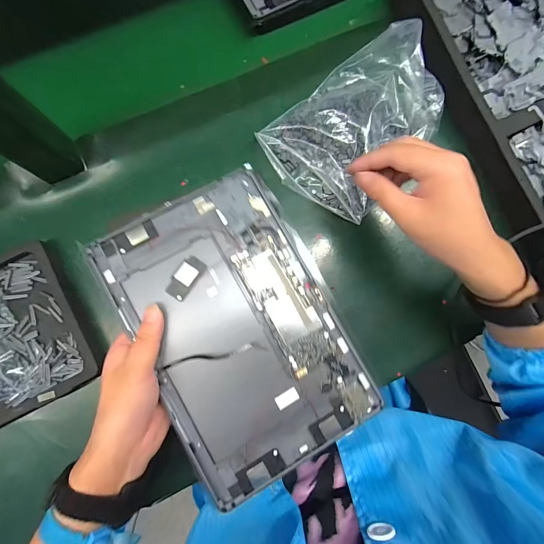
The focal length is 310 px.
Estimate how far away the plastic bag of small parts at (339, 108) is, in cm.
33.2
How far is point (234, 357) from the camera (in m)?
0.270
